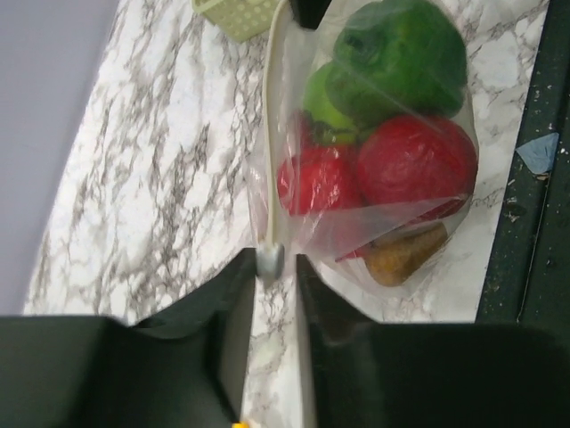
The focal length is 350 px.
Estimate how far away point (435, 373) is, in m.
0.030
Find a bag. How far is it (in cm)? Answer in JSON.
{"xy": [361, 171], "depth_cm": 21.2}
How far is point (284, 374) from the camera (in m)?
0.375
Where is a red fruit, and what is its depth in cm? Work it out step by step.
Location: (416, 160)
Edge pixels: (357, 165), (475, 172)
Apparent size = √((475 − 357)² + (172 − 165)²) = 118 px
Actual size ≈ 7.0 cm
Depth = focal length × actual size ÷ apparent size = 350 × 7.0 ÷ 118 = 20.8 cm
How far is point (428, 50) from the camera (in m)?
0.200
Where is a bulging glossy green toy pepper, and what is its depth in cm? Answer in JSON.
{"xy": [401, 55], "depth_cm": 19.6}
